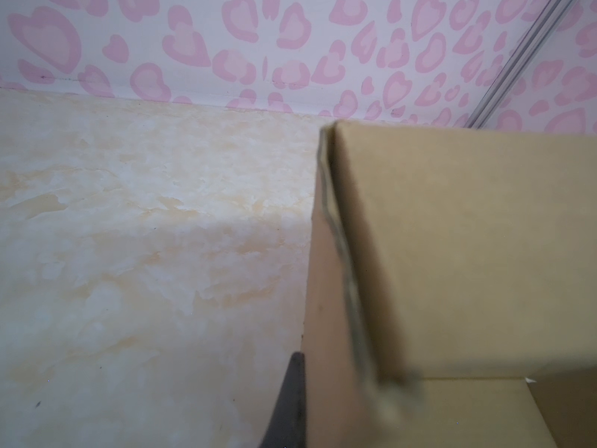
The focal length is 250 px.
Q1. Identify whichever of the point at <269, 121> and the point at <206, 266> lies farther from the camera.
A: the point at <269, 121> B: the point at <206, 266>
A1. A: the point at <269, 121>

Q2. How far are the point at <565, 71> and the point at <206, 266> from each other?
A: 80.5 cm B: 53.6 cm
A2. A: 80.5 cm

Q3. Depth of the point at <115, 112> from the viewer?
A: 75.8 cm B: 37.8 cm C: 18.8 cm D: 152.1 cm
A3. B: 37.8 cm

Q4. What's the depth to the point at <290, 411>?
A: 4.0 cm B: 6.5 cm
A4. B: 6.5 cm

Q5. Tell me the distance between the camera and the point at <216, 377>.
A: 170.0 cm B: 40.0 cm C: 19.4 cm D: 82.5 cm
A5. C: 19.4 cm

